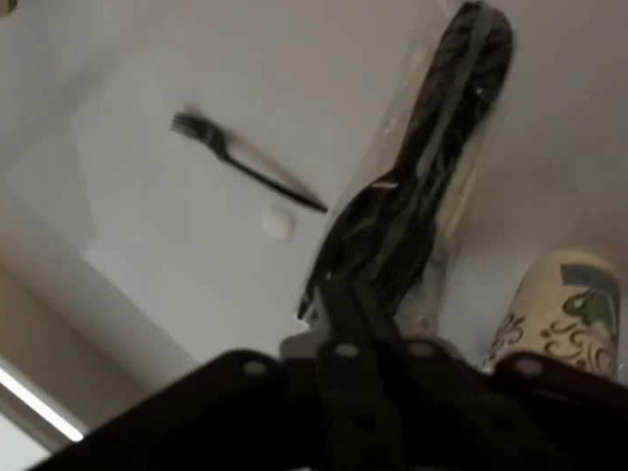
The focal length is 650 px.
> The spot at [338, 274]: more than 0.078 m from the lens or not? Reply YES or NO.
YES
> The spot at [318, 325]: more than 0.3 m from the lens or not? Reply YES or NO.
NO
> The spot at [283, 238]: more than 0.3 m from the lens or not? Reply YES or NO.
YES
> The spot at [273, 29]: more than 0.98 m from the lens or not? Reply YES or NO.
NO
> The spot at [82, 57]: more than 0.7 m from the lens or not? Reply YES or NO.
NO
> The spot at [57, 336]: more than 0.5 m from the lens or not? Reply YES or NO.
YES
